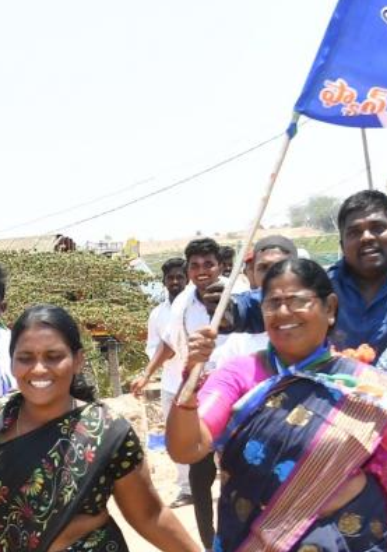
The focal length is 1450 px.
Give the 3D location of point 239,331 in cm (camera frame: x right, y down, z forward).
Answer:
(21, 25, 652)

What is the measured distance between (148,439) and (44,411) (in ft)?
35.2

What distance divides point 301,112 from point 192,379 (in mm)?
1989

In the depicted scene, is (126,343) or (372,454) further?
(126,343)

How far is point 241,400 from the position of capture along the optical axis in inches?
176

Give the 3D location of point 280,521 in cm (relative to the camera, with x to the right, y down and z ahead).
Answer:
(25, 72, 422)

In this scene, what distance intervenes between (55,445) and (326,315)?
3.03 feet

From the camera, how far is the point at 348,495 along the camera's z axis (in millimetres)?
4224

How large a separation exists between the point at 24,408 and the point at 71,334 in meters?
0.27

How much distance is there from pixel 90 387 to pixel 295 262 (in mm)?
765

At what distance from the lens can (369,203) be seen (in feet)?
18.5

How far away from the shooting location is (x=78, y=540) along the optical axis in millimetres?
4350

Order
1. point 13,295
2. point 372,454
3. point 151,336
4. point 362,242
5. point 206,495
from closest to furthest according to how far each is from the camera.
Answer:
1. point 372,454
2. point 362,242
3. point 206,495
4. point 151,336
5. point 13,295

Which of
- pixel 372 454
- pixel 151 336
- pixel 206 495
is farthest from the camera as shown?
pixel 151 336

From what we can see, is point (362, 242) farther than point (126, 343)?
No

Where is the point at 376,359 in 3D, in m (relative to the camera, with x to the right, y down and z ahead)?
(0.69, 0.31, 5.44)

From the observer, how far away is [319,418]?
431cm

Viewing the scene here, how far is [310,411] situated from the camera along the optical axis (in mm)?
4338

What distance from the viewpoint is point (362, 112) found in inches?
247

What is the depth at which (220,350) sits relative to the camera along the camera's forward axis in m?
7.58

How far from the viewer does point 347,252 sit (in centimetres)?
563

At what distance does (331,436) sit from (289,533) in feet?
1.02
